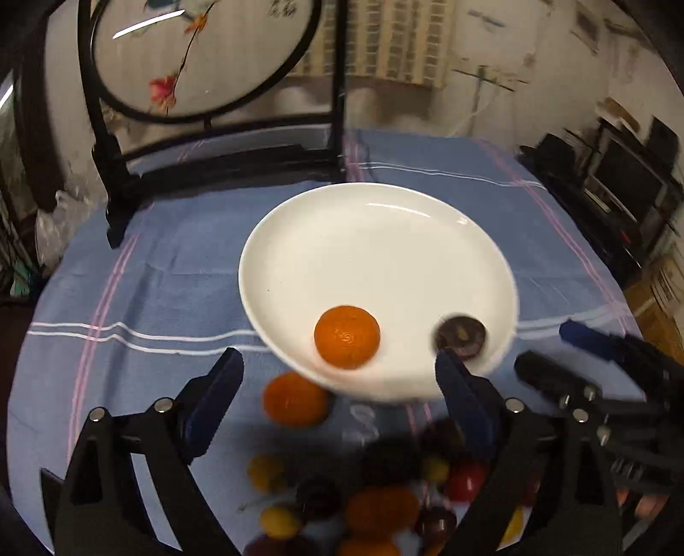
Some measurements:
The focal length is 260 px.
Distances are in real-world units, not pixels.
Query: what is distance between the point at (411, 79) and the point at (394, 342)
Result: 89.5 cm
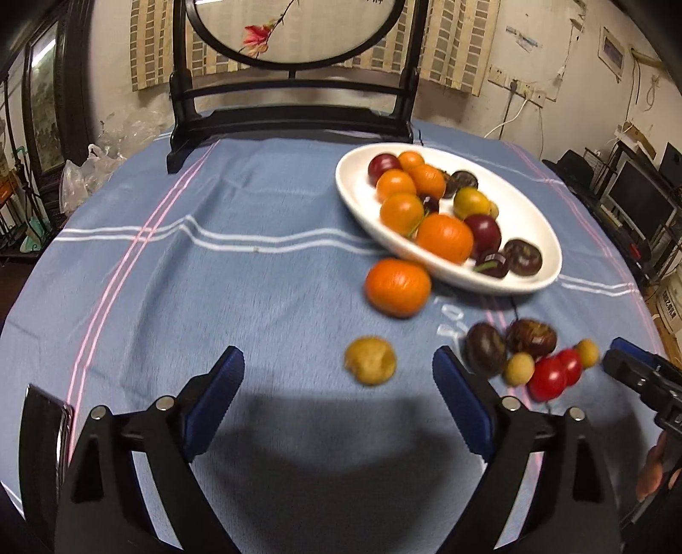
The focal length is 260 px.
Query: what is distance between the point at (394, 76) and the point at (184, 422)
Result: 111.8 cm
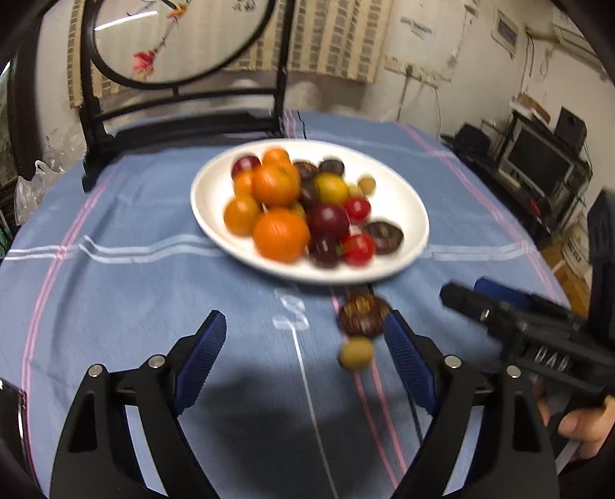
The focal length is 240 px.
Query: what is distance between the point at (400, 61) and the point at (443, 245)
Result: 106.9 cm
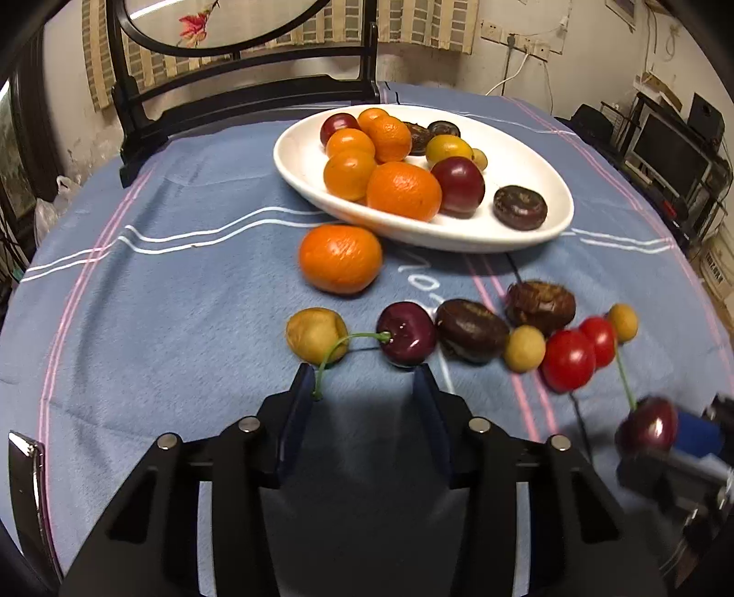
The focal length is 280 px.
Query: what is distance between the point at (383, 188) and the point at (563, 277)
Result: 14.2 cm
